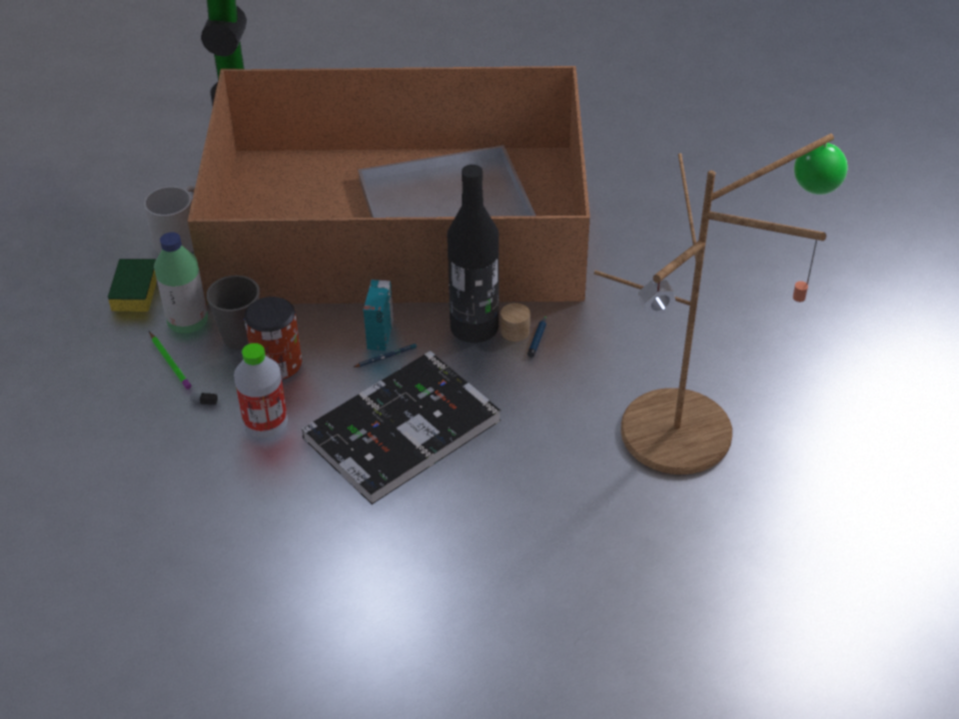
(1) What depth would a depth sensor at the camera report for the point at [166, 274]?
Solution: About 2.09 metres
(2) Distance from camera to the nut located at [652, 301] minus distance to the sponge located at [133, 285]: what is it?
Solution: About -0.51 metres
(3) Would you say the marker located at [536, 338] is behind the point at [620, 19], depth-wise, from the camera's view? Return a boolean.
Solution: False
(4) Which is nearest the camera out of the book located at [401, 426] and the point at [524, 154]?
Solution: The book located at [401, 426]
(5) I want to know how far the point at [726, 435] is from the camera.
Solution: About 2.00 metres
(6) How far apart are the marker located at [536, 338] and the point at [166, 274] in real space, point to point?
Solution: About 0.56 metres
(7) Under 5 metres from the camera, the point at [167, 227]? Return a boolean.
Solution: True
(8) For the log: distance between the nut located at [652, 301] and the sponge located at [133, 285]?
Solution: About 0.91 metres
